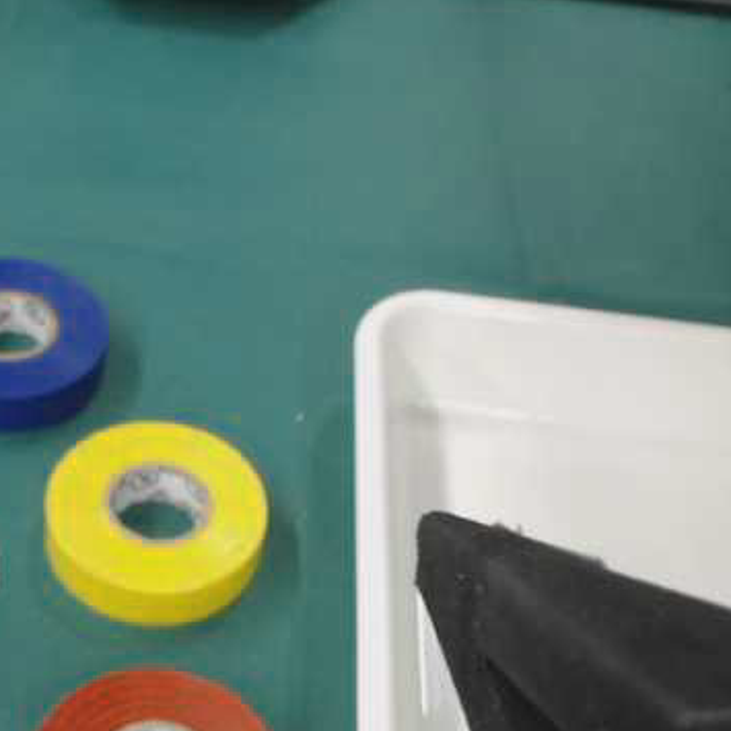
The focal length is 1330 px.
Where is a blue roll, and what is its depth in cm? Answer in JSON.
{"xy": [5, 338], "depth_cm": 51.1}
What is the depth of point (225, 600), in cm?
44.1
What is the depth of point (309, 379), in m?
0.521
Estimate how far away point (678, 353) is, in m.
0.498
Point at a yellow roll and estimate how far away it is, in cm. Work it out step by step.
Pixel: (143, 581)
Edge pixels: (46, 524), (266, 524)
Apparent span = 266 - 46 = 220 px
True span: about 7.3 cm
Distance from the camera = focal length * true span / apparent span = 1330 * 7.3 / 220 = 44.1 cm
